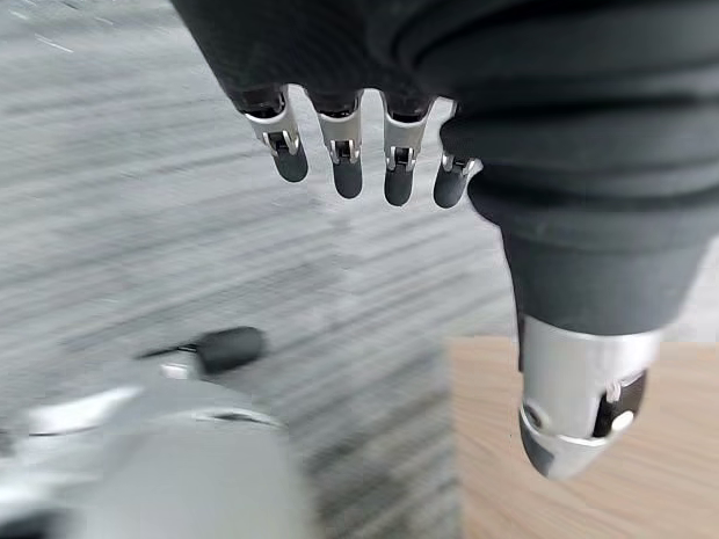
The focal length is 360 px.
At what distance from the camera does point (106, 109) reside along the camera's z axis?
1.963ft

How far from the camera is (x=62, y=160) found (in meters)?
0.567

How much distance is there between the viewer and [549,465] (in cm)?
7.7

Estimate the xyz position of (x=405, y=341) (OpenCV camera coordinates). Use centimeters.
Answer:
(9.2, 14.4, 71.5)

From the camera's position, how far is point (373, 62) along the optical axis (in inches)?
2.62

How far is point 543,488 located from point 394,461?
275mm

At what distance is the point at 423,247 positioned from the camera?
76.2cm

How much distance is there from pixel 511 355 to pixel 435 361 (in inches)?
8.66

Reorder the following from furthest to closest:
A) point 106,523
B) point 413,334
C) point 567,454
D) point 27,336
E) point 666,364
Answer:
point 413,334, point 27,336, point 666,364, point 106,523, point 567,454

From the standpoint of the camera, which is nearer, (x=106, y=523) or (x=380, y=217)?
(x=106, y=523)

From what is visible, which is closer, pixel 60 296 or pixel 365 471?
pixel 60 296

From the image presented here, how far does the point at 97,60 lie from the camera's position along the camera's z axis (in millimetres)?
606

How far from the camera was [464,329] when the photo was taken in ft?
2.515

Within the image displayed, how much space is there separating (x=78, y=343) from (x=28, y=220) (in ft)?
0.624

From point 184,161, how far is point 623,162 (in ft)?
2.245

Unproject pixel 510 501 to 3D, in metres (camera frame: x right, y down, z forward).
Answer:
(0.233, 0.358, 0.537)

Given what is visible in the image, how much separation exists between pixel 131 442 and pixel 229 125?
603 millimetres

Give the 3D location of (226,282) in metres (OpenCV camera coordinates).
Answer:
(-0.222, 0.022, 0.616)

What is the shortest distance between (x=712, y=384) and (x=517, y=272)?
38.6cm

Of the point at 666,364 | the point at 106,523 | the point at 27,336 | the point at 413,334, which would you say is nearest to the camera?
the point at 106,523

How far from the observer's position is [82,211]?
565mm

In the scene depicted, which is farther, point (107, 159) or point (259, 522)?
point (107, 159)

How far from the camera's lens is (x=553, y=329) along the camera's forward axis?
0.060m
